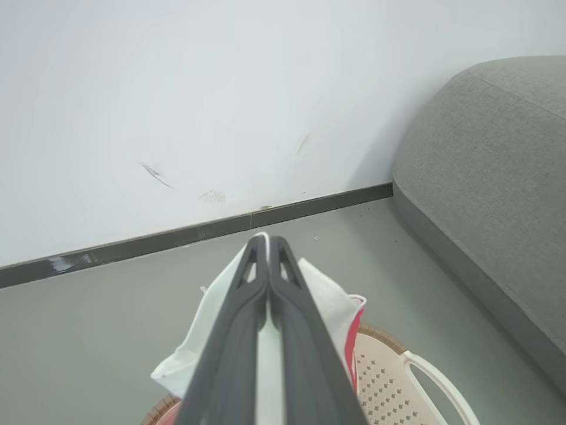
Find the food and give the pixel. Not in this picture.
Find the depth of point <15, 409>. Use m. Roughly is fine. 0.36 metres.
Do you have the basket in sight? Yes.
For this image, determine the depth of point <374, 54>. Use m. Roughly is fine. 0.45 metres.
